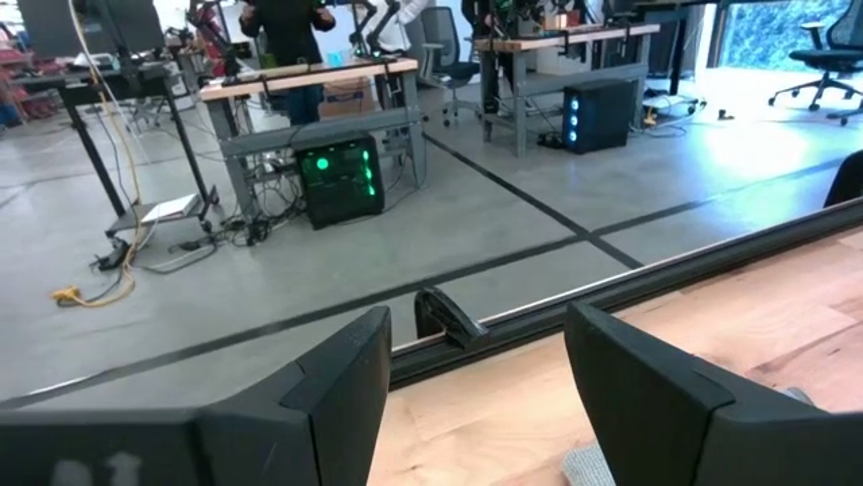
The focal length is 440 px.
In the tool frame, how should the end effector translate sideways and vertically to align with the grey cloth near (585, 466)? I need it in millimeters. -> To line the gripper up with the grey cloth near (585, 466) in its own frame, it should move 73 mm to the right and 142 mm down.
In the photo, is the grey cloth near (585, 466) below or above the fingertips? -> In the photo, the grey cloth near (585, 466) is below the fingertips.
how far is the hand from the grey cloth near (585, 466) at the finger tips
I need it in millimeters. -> The grey cloth near (585, 466) is located 184 mm from the end effector's fingertips.
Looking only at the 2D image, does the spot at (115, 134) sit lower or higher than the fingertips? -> The spot at (115, 134) is higher in the 2D image.
